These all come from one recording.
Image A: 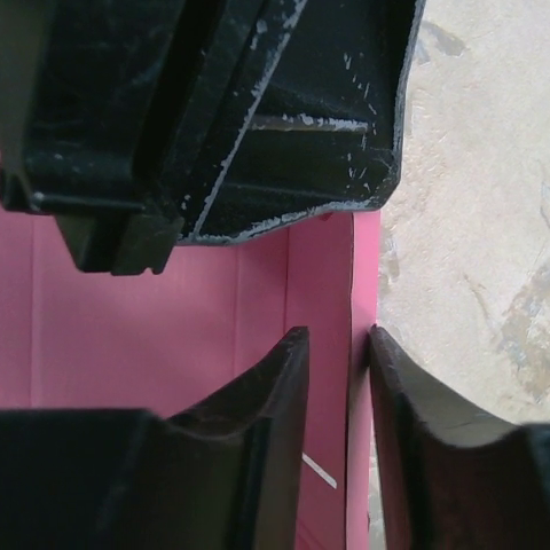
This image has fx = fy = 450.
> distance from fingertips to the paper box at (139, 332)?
About 87 mm
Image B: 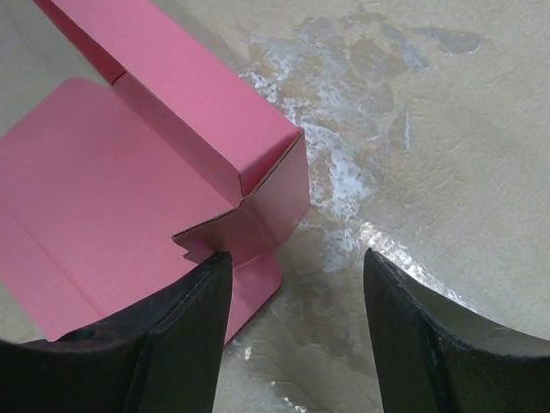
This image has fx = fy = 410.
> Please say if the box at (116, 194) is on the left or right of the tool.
Left
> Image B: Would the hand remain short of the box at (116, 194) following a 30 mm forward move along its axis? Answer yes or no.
Yes
